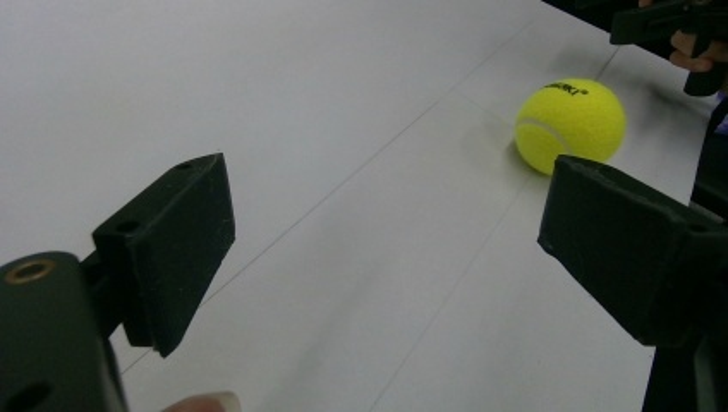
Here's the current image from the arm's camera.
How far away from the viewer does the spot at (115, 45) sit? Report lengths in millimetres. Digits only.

267

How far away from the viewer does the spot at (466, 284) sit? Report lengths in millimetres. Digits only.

210

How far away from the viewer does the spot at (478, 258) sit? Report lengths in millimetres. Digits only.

222

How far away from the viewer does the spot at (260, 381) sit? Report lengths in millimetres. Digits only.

161

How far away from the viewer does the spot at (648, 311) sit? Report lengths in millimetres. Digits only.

70

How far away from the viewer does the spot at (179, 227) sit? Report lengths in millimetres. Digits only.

74

